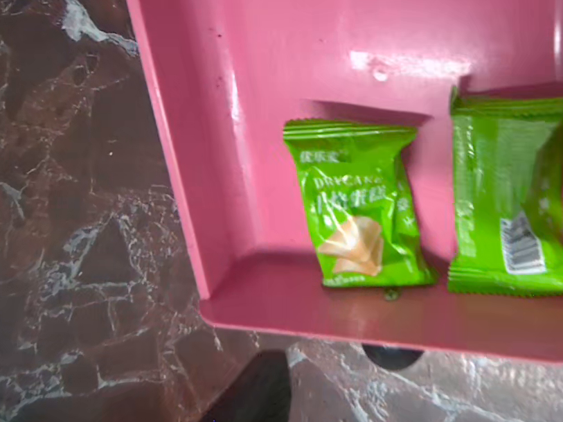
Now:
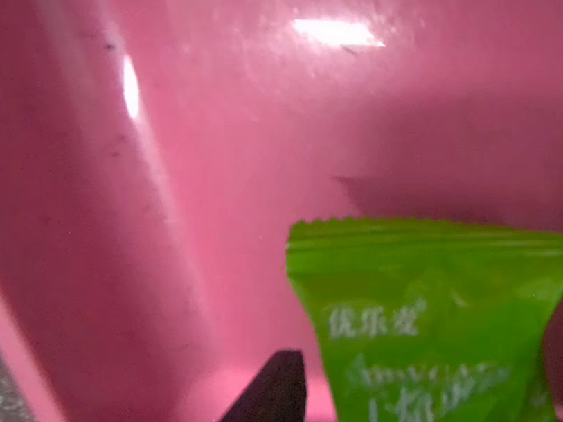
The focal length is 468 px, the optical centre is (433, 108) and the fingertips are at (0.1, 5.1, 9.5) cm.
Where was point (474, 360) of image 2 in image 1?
[363, 177]
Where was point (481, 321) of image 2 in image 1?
[367, 159]
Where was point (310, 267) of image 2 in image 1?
[294, 137]
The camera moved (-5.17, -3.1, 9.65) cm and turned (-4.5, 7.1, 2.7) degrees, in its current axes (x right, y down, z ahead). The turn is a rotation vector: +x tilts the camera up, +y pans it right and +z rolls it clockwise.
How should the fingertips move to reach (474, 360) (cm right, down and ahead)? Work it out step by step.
In image 1: (363, 177)
Lens distortion: small
Without the rotation = (363, 177) rotated by (4.5, -7.1, -2.7) degrees = (306, 146)
Disparity in y = 146 − 360 = -214 px
Pixels from centre = 146 − 108 = 38 px
Depth = (focal length × move down − pixels from centre × move ahead) ÷ disparity = (468 × (-3.1) − 38 × 9.65) ÷ (-214) = (-1450.8 − 366.7) ÷ (-214) = -1817.5 ÷ (-214) = 8.5 cm
Right of the camera ≈ 0.7 cm
Down from the camera ≈ 4.3 cm
From the fingertips = (right, down, depth) − fingertips = (0.7, 4.3, 8.5) − (0.1, 5.1, 9.5) = (0.6, -0.8, -1.0) cm
Between the fingers? maybe
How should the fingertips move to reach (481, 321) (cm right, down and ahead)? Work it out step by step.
In image 1: (367, 159)
Lens distortion: small
Without the rotation = (367, 159) rotated by (4.5, -7.1, -2.7) degrees = (309, 127)
Disparity in y = 127 − 321 = -194 px
Pixels from centre = 127 − 108 = 19 px
Depth = (focal length × move down − pixels from centre × move ahead) ÷ disparity = (468 × (-3.1) − 19 × 9.65) ÷ (-194) = (-1450.8 − 183.35) ÷ (-194) = -1634.15 ÷ (-194) = 8.4 cm
Right of the camera ≈ 0.9 cm
Down from the camera ≈ 3.6 cm
From the fingertips = (right, down, depth) − fingertips = (0.9, 3.6, 8.4) − (0.1, 5.1, 9.5) = (0.8, -1.5, -1.1) cm
Between the fingers? no
